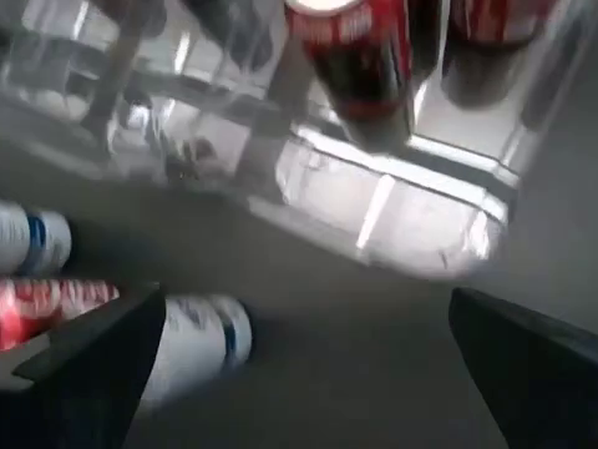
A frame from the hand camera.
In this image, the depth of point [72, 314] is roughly 282 mm.
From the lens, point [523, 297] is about 266 mm away.
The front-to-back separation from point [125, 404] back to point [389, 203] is 216 mm.
